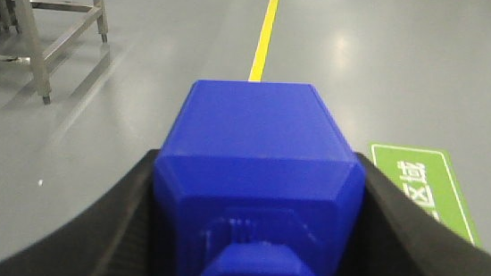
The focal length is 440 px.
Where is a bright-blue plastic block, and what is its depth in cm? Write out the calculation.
Location: (256, 167)
Edges: (154, 191), (362, 191)
Size in the image = 362 - 154 = 208 px
True size ≈ 4.5 cm
Depth = focal length × true size / size in the image = 440 × 4.5 / 208 = 9.5 cm
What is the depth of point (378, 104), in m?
1.92
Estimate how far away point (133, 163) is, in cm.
153.7
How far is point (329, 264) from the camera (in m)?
0.09
